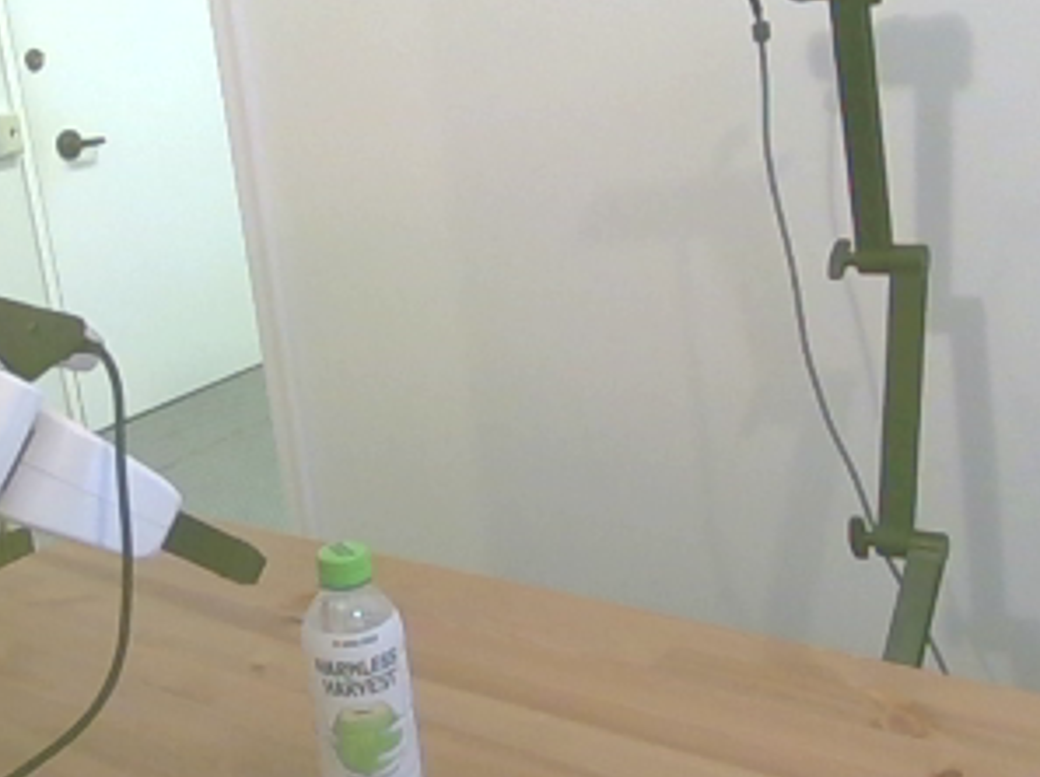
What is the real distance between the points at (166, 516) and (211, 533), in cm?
7.6
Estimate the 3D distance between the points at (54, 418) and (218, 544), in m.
0.135
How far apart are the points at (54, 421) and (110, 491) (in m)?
0.039
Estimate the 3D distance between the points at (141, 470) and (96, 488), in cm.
2.2
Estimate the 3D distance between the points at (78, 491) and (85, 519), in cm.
1.3
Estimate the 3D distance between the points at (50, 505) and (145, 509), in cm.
4.3
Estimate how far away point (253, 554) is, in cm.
71.5
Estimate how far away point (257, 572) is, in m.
0.720
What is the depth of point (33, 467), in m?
0.591
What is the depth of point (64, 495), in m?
0.591
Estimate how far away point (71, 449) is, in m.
0.592
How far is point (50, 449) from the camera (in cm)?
59.2
